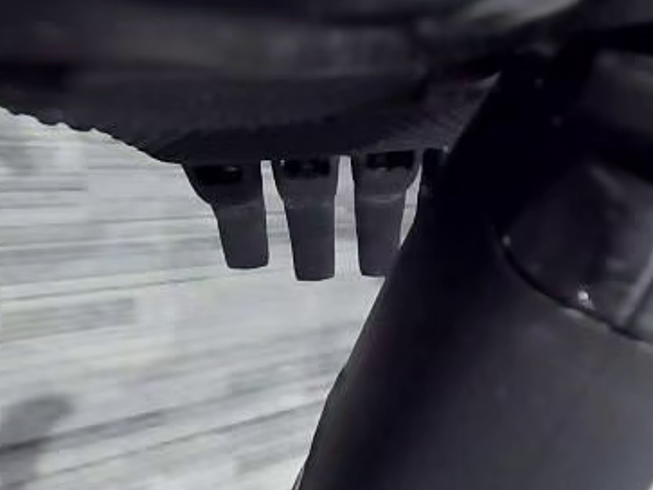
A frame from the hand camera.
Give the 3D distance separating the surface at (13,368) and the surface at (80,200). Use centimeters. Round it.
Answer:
18 centimeters.
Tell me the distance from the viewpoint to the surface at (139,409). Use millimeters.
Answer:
647 millimeters.
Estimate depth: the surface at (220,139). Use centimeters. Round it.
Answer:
9 centimeters.
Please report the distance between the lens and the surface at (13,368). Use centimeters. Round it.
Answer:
58 centimeters.
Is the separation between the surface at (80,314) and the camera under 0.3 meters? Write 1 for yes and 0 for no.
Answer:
0
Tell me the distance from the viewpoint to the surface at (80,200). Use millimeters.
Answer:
600 millimeters.
